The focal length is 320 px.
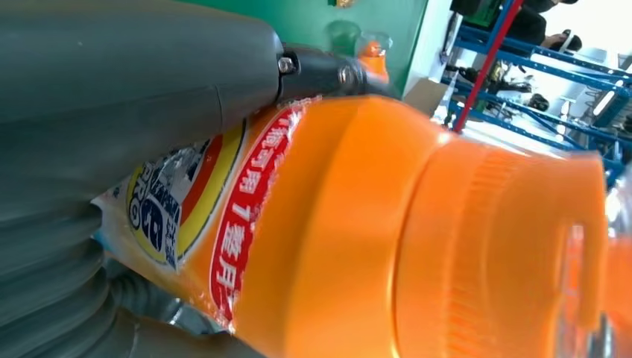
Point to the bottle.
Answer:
[417, 238]

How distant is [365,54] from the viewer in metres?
0.554
